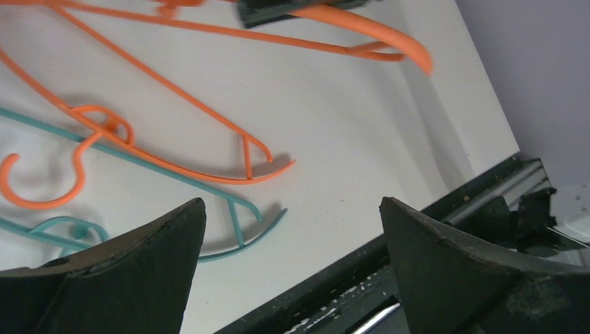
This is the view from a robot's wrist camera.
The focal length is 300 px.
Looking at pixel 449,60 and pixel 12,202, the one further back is pixel 449,60.
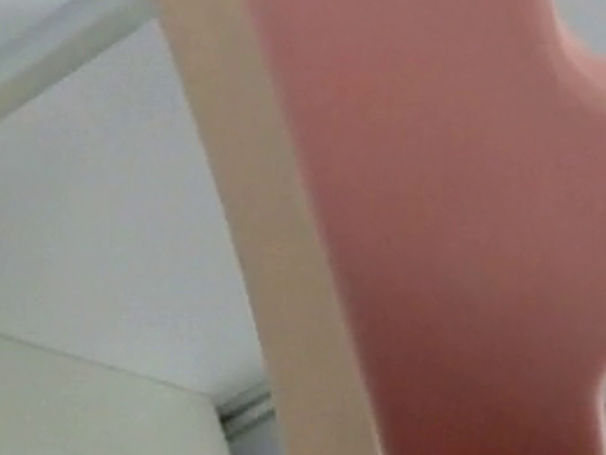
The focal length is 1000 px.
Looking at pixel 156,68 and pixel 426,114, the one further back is pixel 156,68.
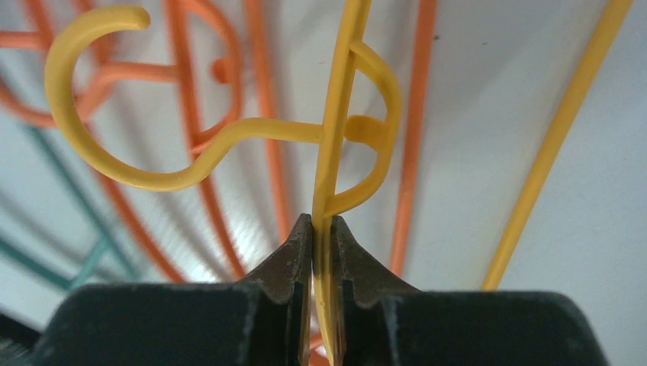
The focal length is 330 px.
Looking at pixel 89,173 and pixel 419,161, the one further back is pixel 89,173.
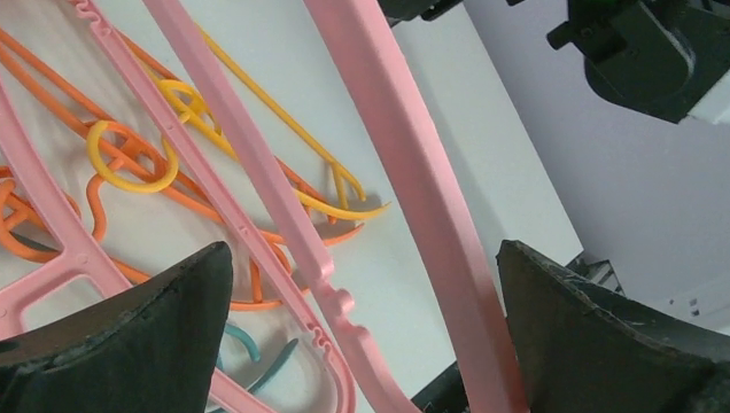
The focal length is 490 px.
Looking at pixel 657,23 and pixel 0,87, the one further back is pixel 0,87.
